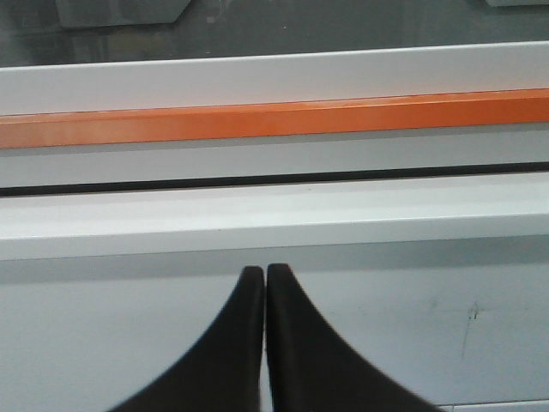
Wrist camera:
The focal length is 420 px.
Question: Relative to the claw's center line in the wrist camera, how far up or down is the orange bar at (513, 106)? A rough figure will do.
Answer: Up: 10 mm.

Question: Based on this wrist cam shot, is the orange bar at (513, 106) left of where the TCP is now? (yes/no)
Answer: No.

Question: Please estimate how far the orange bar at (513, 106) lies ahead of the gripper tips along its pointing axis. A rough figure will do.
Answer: 218 mm.

